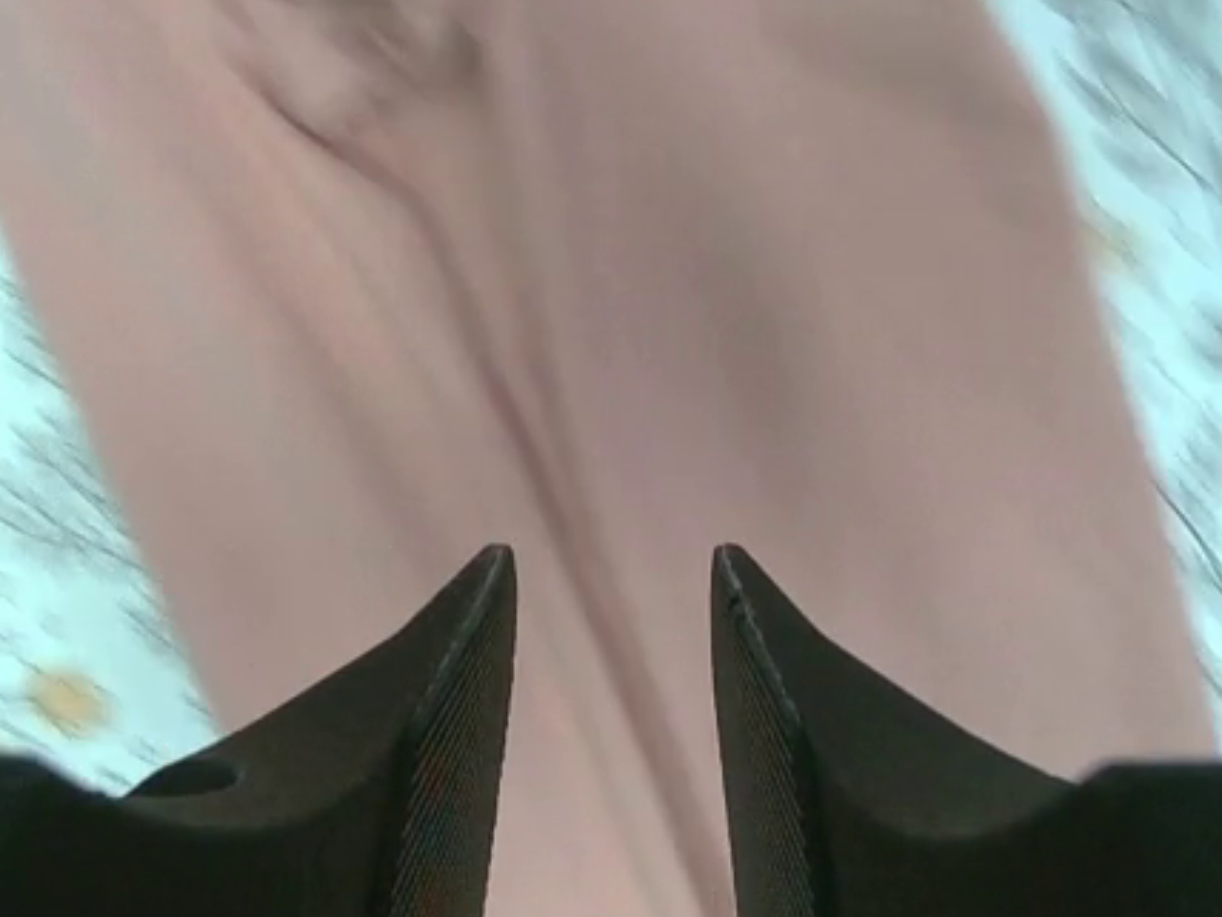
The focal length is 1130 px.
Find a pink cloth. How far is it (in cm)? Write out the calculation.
Position in the image: (509, 132)
Edge pixels: (111, 480), (1025, 82)
Span in the image = sqrt((1025 - 111)^2 + (480 - 82)^2) = 997 px
Real span ≈ 22.8 cm
Depth = focal length * real span / span in the image = 1130 * 22.8 / 997 = 25.8 cm
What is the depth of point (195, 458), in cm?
26.7
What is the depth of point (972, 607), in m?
0.26
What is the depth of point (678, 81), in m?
0.24
